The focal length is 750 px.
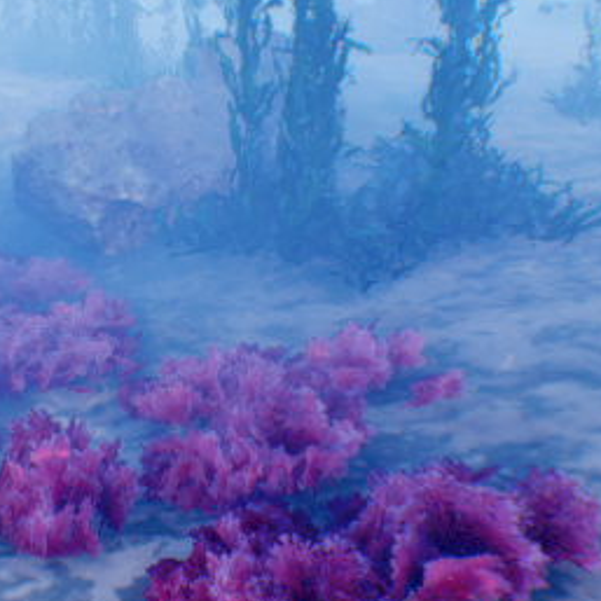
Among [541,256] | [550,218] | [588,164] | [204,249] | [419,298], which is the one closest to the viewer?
[419,298]

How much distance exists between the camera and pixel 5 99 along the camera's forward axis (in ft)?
57.5

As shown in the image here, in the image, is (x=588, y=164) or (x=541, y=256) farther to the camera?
(x=588, y=164)

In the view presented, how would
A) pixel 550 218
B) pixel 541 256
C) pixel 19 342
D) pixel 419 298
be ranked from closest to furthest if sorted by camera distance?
1. pixel 19 342
2. pixel 419 298
3. pixel 541 256
4. pixel 550 218

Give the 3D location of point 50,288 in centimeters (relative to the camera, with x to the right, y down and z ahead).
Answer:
(-382, -18, 1085)

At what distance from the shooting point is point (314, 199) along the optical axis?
10648mm

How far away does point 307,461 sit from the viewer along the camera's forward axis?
508cm

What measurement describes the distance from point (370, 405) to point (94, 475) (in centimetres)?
306

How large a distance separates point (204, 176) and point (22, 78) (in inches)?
449

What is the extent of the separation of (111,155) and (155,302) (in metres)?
3.61

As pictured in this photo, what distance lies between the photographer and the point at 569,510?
4.30 meters

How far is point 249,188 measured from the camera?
11570 millimetres

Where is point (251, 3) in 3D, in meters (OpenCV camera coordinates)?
(-0.74, -4.23, 10.49)

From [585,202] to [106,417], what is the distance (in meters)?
7.16

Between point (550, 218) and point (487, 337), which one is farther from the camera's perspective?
point (550, 218)

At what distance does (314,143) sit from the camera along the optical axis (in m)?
10.6

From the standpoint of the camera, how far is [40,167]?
40.6 feet

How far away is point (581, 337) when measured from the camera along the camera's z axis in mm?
7993

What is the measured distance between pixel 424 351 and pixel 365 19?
70.1 ft

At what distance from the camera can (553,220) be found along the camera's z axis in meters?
10.8

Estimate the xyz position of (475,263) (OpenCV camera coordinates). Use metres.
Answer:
(2.14, -0.52, 10.36)

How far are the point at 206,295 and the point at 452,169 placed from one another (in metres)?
4.25

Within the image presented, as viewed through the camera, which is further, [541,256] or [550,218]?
[550,218]
